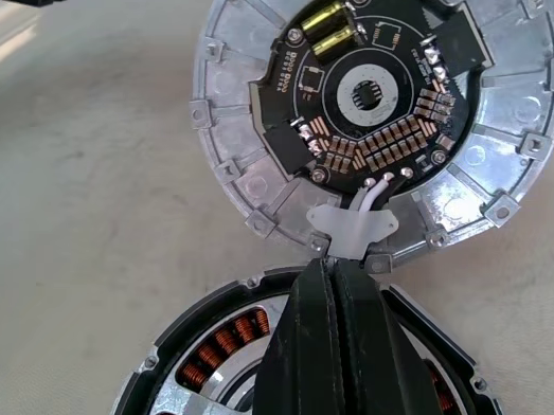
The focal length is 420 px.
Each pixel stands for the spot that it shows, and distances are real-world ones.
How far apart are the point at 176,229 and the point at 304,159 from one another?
0.078m

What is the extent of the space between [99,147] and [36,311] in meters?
0.094

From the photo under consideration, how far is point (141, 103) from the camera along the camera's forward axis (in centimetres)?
23.5

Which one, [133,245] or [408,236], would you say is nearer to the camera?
[408,236]

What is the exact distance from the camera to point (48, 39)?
0.327m

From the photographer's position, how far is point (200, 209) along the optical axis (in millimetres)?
171

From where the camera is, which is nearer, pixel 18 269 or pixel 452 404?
pixel 452 404

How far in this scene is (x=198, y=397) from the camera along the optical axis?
9.9 cm

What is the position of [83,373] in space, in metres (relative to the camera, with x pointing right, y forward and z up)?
(-0.062, 0.131, -0.053)

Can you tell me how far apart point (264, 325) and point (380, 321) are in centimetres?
3.8

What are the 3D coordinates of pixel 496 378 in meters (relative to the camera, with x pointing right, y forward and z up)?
(0.059, 0.109, -0.046)

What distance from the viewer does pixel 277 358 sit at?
70mm

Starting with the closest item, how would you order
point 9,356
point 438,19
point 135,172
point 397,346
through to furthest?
point 397,346 < point 438,19 < point 9,356 < point 135,172

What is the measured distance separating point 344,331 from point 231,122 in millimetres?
61

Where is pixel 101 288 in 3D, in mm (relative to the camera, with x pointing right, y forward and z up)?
(-65, 153, -30)

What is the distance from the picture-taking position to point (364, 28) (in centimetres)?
9.9

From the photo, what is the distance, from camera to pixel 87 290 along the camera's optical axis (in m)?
0.153

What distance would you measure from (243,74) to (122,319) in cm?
9.3

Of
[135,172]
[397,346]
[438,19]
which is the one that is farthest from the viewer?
[135,172]

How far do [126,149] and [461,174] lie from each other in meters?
0.163

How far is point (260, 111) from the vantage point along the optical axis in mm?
107

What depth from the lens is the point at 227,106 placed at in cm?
10.7

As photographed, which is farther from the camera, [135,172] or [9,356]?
[135,172]
